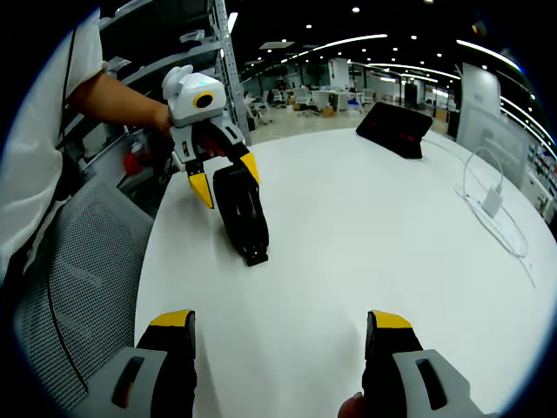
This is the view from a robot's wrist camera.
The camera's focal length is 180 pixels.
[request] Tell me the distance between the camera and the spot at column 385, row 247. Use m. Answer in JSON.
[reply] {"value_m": 0.19}
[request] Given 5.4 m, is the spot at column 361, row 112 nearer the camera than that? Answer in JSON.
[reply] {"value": true}
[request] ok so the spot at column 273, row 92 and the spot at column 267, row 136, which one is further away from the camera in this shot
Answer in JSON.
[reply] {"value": "spot at column 273, row 92"}
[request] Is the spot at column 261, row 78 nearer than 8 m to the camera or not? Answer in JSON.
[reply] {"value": true}
